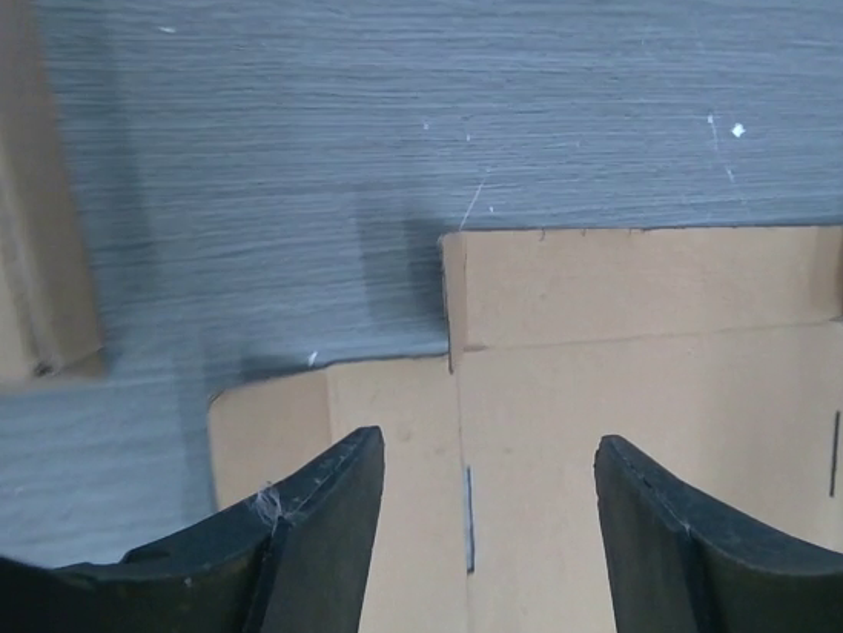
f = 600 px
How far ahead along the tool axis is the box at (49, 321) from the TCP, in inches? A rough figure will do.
2 inches
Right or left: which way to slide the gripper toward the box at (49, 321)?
left
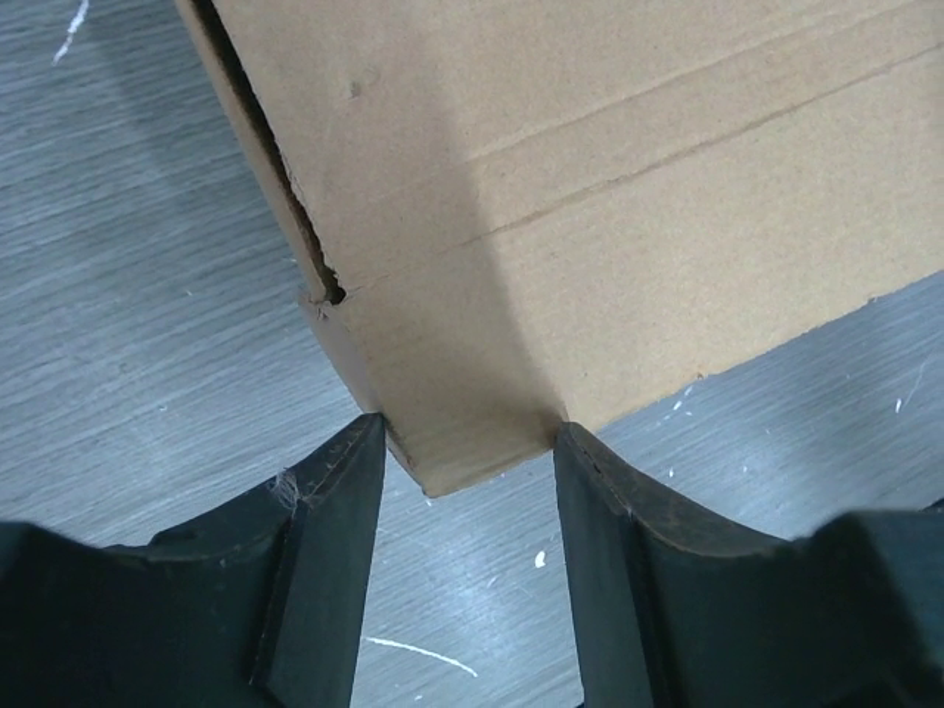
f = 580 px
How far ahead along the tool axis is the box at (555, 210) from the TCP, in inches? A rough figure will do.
1 inch
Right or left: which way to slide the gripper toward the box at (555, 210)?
right
